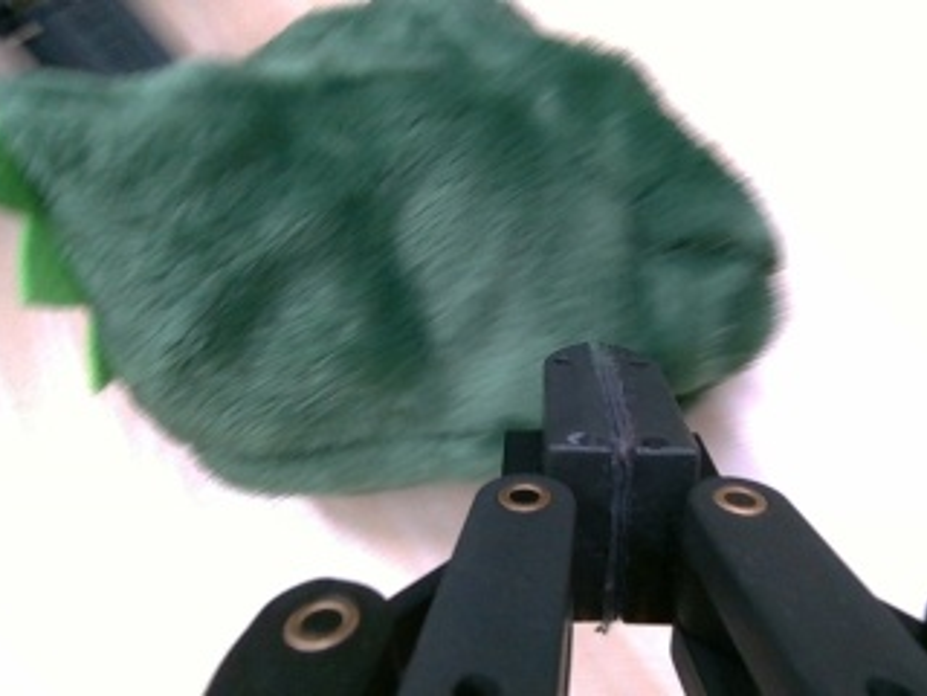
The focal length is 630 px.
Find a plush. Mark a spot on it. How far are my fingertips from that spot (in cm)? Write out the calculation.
Where the fingertips would meet: at (582, 384), depth: about 11.2 cm
Plush: at (398, 291), depth: about 13.2 cm
Ahead = object depth - fingertip depth = 13.2 - 11.2 = 2.0 cm
Right of the fingertips: about -3.7 cm
Down from the fingertips: about -1.8 cm
Distance = sqrt(ahead^2 + right^2 + down^2) = sqrt(2.0^2 + (-3.7)^2 + (-1.8)^2) = 4.6 cm
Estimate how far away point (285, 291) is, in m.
0.128
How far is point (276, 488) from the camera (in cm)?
14.1
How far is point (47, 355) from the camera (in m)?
0.196
